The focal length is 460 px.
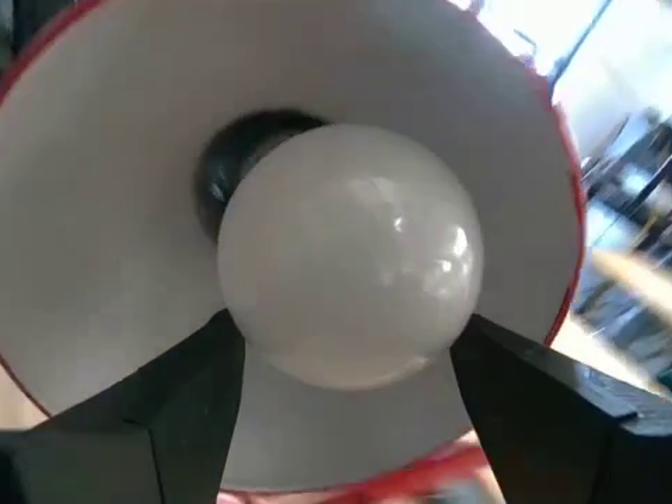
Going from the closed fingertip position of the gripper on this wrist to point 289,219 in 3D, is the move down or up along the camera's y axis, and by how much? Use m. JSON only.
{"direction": "up", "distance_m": 0.025}

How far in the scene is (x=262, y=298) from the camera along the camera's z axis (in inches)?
3.38

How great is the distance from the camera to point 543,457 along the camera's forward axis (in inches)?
2.85

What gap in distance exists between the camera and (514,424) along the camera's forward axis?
0.080 meters

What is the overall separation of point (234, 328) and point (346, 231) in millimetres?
33

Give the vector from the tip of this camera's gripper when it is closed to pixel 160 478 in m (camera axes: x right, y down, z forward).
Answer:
(-0.027, 0.012, -0.050)

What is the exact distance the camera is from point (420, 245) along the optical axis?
8.3cm

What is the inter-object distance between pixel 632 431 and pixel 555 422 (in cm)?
1.3

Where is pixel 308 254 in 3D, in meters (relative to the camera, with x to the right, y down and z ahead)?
(-0.005, 0.000, 0.083)

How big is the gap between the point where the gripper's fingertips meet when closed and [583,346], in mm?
1156

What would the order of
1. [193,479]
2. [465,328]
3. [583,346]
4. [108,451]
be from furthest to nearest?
[583,346] → [465,328] → [193,479] → [108,451]

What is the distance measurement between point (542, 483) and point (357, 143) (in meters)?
0.066

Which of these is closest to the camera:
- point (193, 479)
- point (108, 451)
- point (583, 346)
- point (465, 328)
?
point (108, 451)

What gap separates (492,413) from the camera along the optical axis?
88 millimetres

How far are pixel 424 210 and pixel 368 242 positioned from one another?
12 millimetres

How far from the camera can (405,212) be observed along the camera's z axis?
3.26 inches

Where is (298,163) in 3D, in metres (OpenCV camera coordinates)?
(-0.007, -0.017, 0.086)

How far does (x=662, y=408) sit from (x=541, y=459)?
19mm

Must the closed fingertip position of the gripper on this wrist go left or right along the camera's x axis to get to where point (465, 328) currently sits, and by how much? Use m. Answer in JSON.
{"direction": "right", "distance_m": 0.024}

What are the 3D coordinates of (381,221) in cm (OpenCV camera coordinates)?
(0.8, -0.5, 8.1)

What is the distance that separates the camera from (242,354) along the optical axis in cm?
10.0

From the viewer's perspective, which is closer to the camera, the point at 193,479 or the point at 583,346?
the point at 193,479

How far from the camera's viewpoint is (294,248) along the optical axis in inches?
3.26

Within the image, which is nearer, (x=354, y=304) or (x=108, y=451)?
(x=108, y=451)

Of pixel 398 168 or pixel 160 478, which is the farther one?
pixel 398 168

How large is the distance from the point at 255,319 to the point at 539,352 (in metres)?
0.052

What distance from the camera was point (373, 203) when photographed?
82 millimetres
